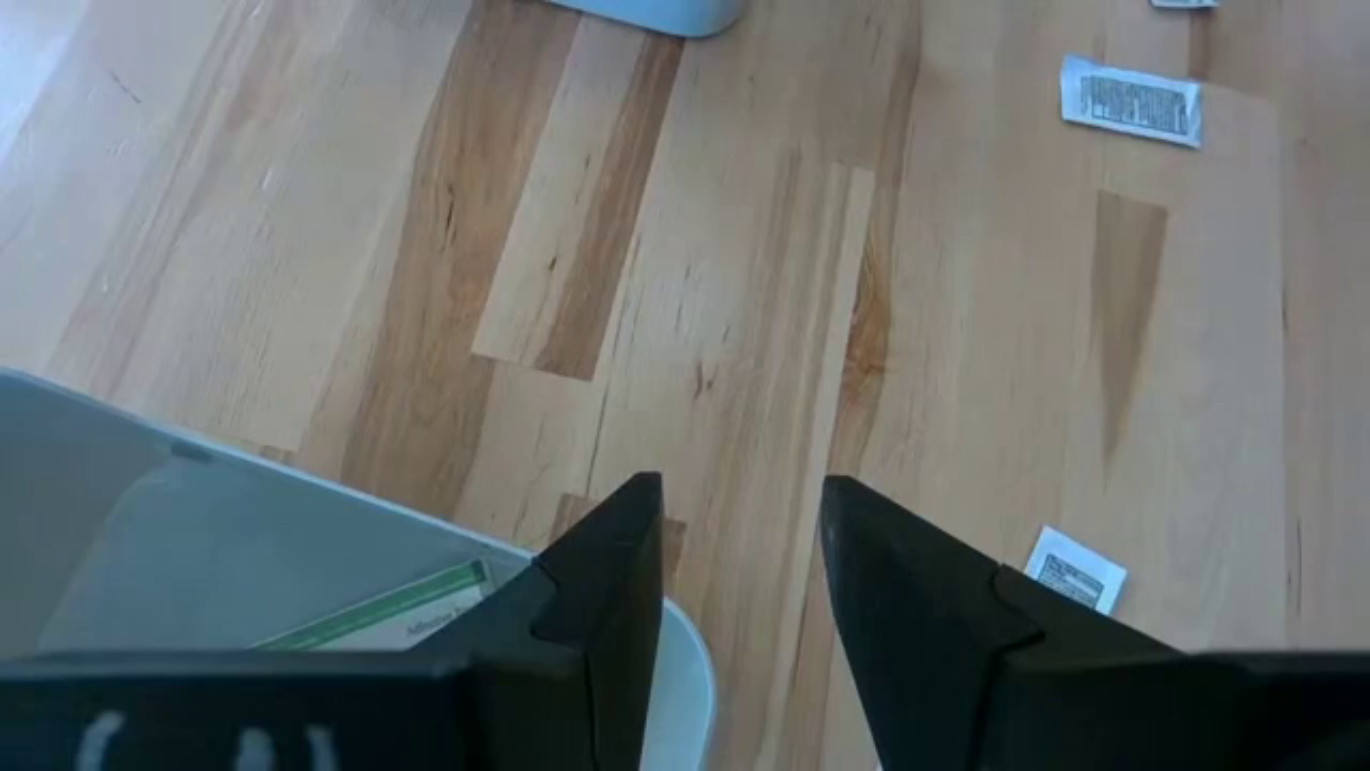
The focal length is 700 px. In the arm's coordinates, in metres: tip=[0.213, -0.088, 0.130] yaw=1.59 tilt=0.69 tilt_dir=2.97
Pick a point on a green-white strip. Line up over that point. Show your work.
Green-white strip: pixel (386, 611)
Where the gripper would land: (661, 575)
Offset right in the image ~ -0.087 m
Offset up in the image ~ -0.012 m
Image right, in the arm's axes = (cos(yaw), sin(yaw)) = (cos(1.59), sin(1.59)) = (-0.019, 1.000)
Image up, in the arm's axes = (-sin(yaw), cos(yaw)) = (-1.000, -0.019)
Move = offset right * image right + offset up * image up = -0.087 * (-0.019, 1.000) + (-0.012) * (-1.000, -0.019) = (0.014, -0.087) m
Goal = tip + move = (0.213, -0.088) + (0.014, -0.087) = (0.227, -0.175) m
Length of the move = sqrt(0.014**2 + (-0.087)**2) = 0.088 m
Lined up before moving (within 0.02 m)? 0.088 >= 0.02, so no
